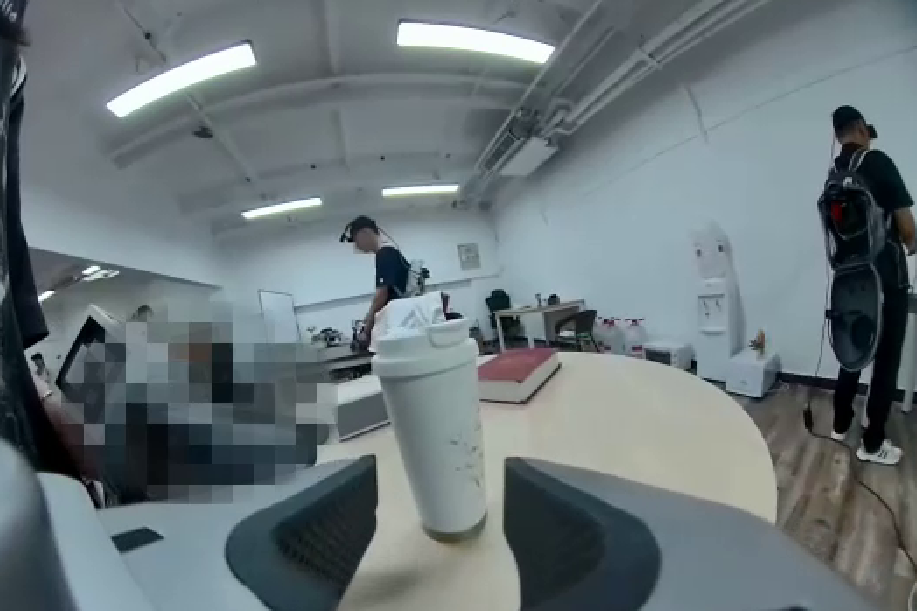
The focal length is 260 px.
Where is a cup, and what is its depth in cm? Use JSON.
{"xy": [433, 424], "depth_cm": 19.6}
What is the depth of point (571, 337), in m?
2.99
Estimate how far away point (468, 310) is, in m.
5.45
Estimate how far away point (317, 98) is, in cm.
219.0
